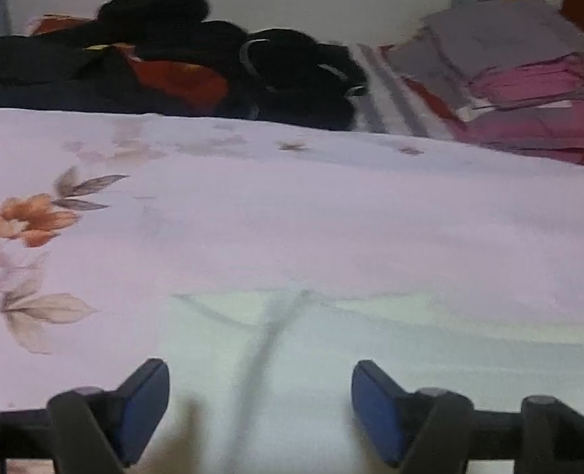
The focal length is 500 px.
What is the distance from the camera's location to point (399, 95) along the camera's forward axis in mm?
1348

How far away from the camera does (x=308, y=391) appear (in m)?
0.22

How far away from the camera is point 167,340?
23.4cm

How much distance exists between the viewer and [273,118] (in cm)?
106.1

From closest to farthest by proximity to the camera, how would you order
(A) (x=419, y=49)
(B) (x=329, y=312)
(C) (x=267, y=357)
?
(C) (x=267, y=357) → (B) (x=329, y=312) → (A) (x=419, y=49)

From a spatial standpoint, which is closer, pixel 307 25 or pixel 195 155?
pixel 195 155

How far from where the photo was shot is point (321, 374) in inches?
9.13

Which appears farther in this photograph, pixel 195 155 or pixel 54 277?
pixel 195 155

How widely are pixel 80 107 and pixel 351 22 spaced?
3.988 ft

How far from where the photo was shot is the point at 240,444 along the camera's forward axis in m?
0.20

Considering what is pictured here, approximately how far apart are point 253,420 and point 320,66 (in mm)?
1072

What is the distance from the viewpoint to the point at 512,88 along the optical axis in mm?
1214

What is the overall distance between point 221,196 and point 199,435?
179 millimetres

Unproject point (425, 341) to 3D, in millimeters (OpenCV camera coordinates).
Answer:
(72, 55, 257)

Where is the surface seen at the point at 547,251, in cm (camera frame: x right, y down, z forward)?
(19.2, 0.9, 34.1)

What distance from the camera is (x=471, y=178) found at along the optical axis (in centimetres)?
40.7

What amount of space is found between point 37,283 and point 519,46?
1.44 m

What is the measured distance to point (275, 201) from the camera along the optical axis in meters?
0.34

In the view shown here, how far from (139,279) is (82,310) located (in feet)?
0.12

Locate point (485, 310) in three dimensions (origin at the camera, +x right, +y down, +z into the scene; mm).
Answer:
(117, 43, 285)

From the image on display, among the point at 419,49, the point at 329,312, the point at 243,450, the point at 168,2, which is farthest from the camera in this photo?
the point at 419,49

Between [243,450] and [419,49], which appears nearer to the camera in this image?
[243,450]

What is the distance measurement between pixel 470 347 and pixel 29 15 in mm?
1935
